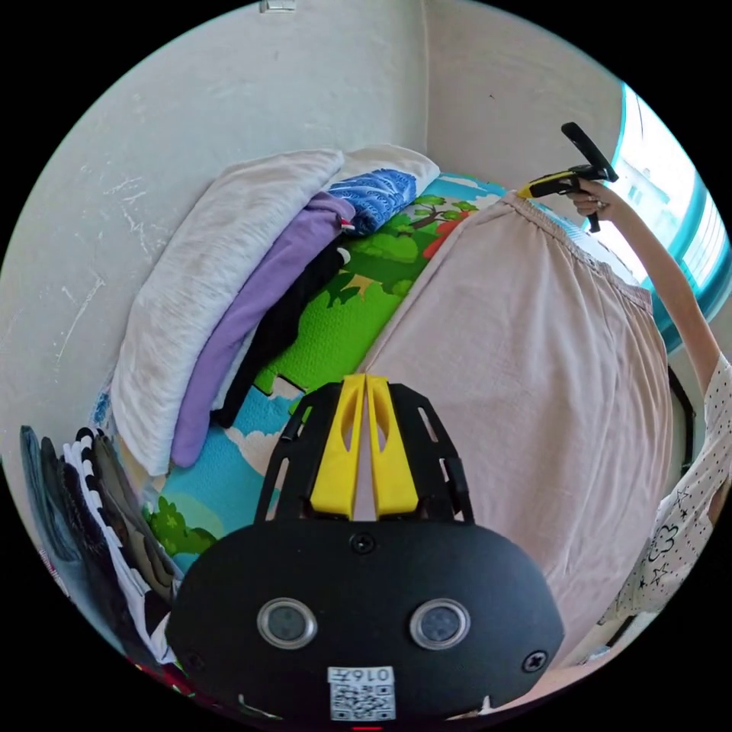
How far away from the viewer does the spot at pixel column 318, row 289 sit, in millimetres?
Somewhere near 325 millimetres.
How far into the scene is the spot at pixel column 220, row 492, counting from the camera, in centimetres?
25.8 centimetres or so.
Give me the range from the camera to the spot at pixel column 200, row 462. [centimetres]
Close to 27.3 centimetres.
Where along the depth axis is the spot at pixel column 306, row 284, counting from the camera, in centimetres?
Around 28.9 centimetres.
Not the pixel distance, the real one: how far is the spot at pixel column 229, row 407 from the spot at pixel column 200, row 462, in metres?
About 0.127 metres apart.
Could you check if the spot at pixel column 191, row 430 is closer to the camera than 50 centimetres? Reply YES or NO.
YES
